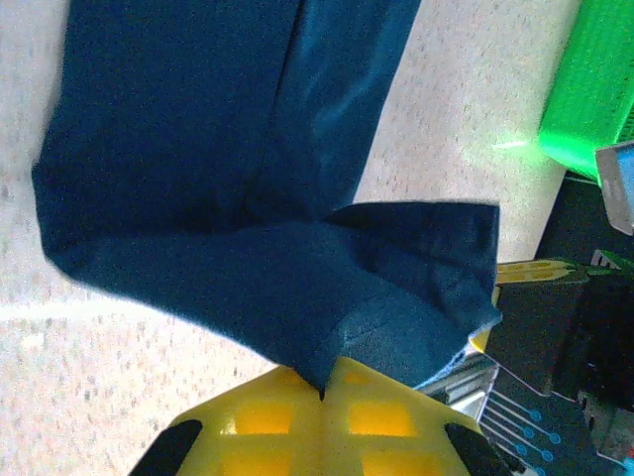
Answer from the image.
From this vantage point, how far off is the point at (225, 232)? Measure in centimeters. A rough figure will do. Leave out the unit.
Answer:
24
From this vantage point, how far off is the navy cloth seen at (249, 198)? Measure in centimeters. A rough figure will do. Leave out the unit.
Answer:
24
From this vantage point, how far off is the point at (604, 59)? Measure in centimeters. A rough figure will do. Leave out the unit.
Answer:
46
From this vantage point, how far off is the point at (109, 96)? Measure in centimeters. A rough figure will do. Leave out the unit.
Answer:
18
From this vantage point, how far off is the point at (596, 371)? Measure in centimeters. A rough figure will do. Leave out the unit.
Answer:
17
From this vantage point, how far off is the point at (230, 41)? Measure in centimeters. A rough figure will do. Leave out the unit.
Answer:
20
